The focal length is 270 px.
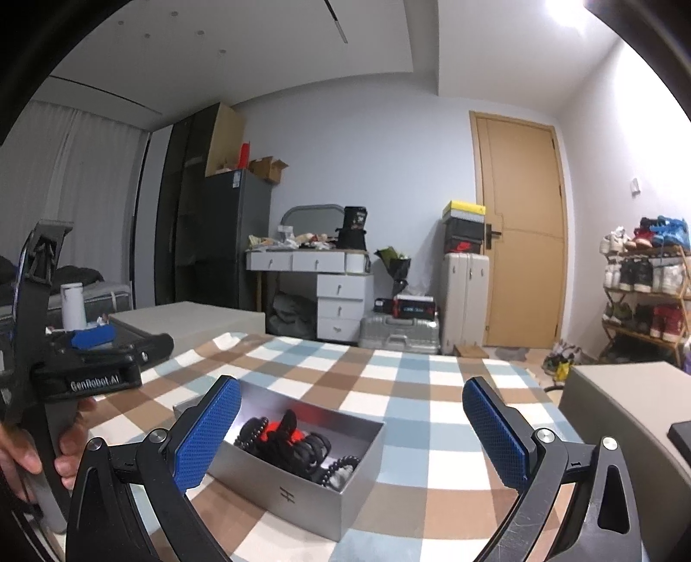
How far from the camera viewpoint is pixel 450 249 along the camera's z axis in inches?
67.49

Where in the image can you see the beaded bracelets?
[294, 441]

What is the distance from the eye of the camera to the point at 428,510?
16.8cm

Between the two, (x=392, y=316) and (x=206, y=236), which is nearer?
(x=392, y=316)

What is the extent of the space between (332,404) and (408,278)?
1.885 metres

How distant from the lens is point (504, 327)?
6.629ft

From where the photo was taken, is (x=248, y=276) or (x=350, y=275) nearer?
(x=350, y=275)

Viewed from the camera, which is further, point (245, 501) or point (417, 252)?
point (417, 252)

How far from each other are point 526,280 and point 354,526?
2.329 m

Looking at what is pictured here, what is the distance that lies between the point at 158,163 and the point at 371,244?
265.0 centimetres

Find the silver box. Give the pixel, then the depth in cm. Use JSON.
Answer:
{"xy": [302, 493], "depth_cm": 14.1}

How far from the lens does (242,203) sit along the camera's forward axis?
191.9cm

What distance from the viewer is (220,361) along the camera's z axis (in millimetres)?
480

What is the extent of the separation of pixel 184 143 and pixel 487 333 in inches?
139.83

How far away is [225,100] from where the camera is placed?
2.041 metres

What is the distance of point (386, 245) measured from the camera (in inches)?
85.03

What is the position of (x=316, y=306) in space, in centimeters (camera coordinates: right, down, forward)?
(-29.8, 4.8, 218.1)

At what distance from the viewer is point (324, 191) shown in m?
2.229

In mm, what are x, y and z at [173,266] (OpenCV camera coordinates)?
(-1815, -339, 2242)
